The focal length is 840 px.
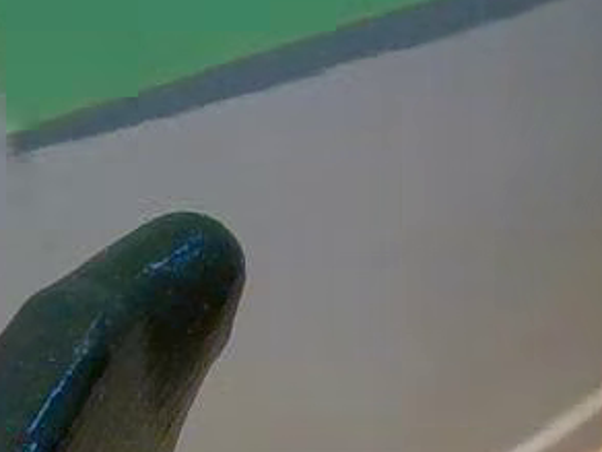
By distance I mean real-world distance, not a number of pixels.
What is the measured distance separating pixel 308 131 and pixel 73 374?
0.41 metres

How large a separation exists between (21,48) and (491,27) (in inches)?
10.81

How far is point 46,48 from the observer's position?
1.233 feet

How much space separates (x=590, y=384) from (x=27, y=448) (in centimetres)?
87.1

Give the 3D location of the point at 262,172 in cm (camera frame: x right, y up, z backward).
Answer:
(-2.0, 3.0, -47.6)

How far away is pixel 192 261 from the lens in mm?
92

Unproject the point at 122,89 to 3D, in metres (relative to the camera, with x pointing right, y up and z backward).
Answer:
(-0.082, 0.064, -0.403)

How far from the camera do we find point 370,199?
20.86 inches

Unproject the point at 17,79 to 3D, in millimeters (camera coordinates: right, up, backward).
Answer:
(-120, 63, -377)

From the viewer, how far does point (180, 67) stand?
41.1cm

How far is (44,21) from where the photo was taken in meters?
0.37

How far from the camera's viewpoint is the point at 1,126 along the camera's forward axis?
386mm

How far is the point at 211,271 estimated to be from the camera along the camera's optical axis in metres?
0.10

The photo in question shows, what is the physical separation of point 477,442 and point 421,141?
1.256 ft

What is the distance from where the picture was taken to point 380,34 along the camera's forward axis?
0.47 m

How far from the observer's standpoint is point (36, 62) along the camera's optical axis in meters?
0.38
